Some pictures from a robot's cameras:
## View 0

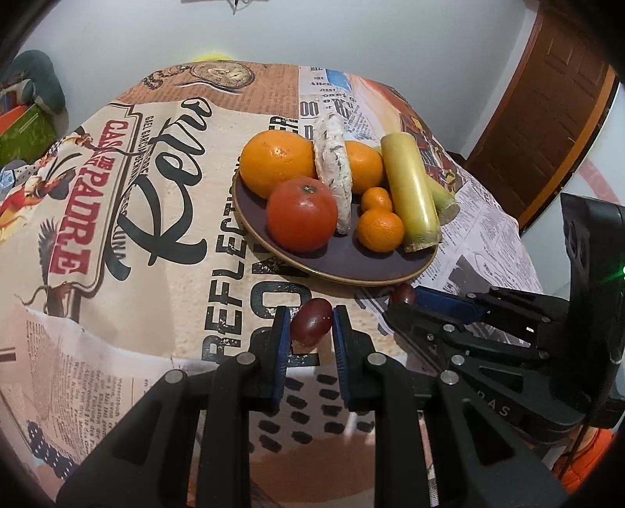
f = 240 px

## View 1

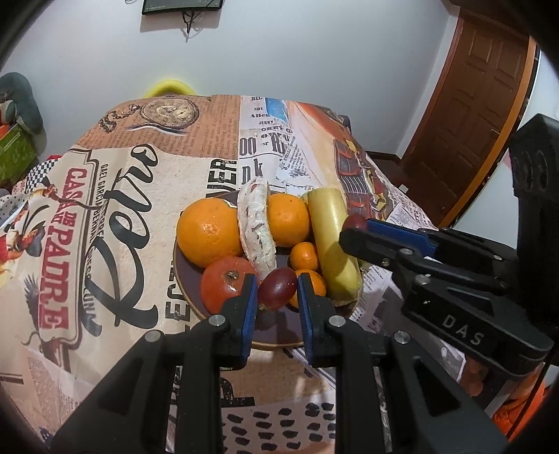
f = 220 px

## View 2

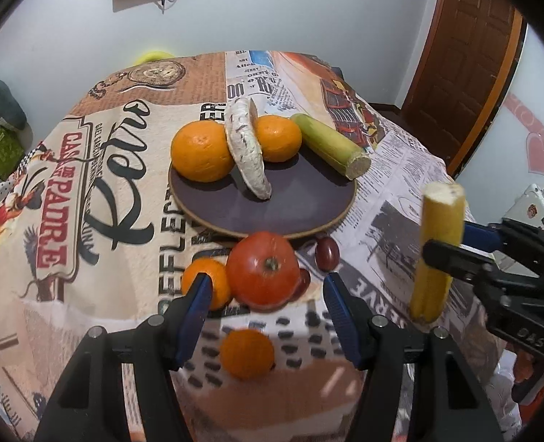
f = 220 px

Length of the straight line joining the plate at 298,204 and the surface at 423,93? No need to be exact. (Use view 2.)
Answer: It comes to 215 cm.
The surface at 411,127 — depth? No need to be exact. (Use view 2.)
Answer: Maybe 171 cm.
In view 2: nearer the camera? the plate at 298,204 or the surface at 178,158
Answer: The surface at 178,158, I think.
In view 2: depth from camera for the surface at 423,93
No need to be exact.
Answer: Close to 142 cm.
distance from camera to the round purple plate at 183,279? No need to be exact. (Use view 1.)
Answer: Close to 17 cm.
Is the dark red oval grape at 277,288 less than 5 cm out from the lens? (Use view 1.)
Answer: no
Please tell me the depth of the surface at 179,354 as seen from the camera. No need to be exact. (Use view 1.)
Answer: Maybe 6 cm.
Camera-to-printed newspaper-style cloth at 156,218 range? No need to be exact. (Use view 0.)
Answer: Approximately 16 cm.
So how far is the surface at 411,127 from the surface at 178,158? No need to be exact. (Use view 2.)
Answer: Looks like 227 cm.
